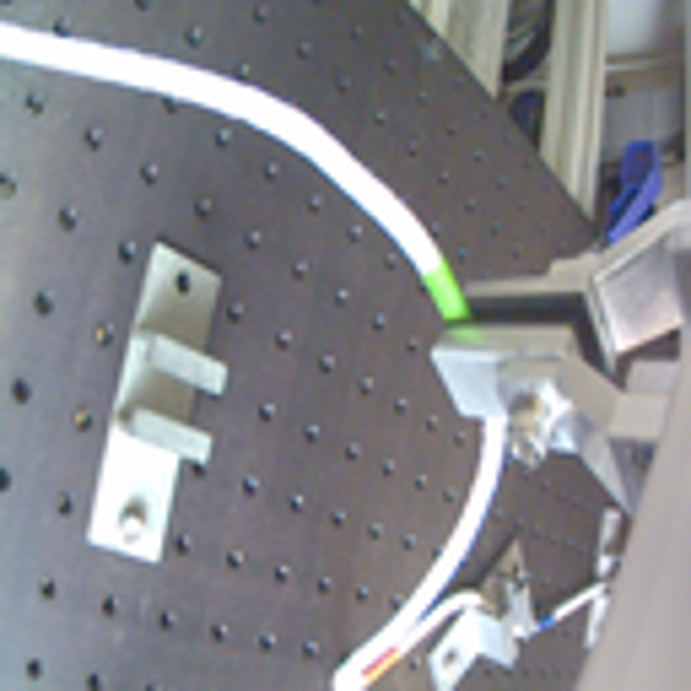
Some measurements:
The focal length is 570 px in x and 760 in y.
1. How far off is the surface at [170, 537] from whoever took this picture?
Roughly 20.8 centimetres
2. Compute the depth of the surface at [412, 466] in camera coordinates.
Roughly 28.7 centimetres
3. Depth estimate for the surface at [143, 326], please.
Roughly 20.0 centimetres
